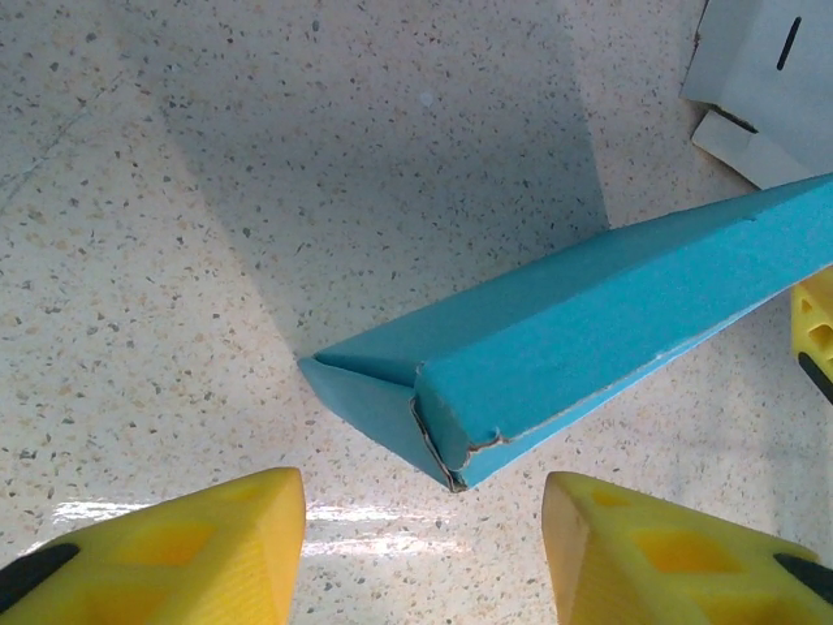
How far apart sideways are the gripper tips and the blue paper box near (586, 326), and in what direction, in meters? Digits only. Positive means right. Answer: 0.039
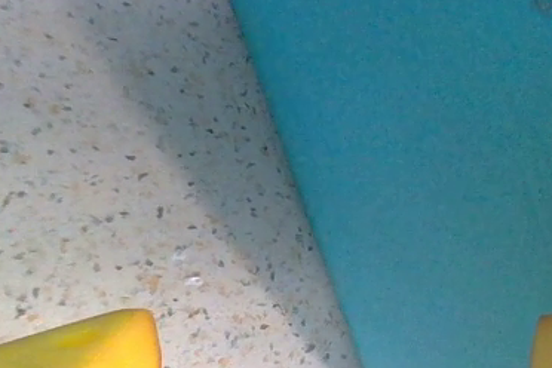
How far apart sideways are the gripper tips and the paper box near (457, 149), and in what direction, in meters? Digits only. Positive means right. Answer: 0.024
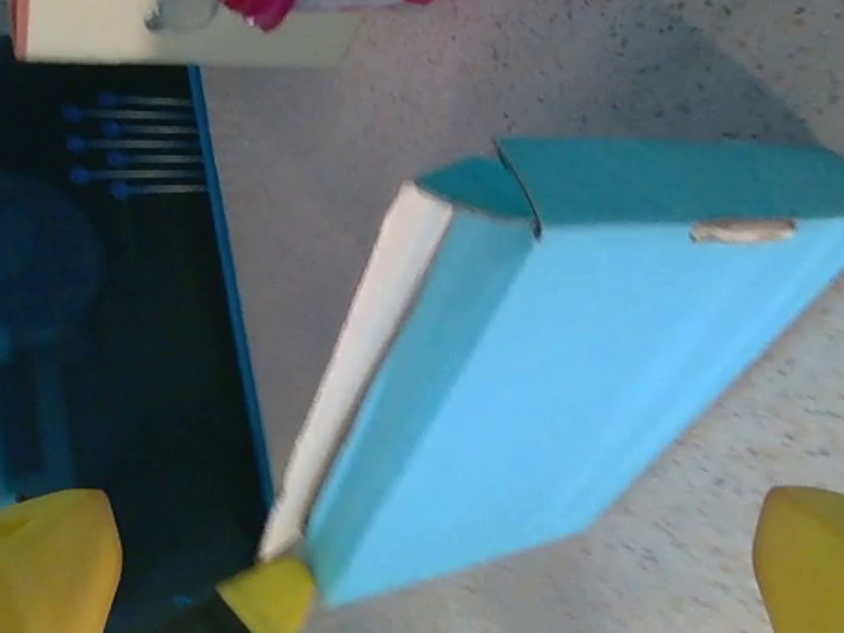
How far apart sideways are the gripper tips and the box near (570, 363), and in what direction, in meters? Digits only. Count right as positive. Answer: 0.039
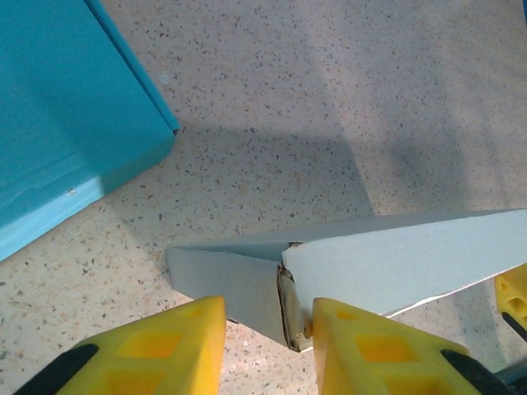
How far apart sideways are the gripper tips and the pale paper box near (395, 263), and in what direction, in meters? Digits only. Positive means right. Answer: 0.049
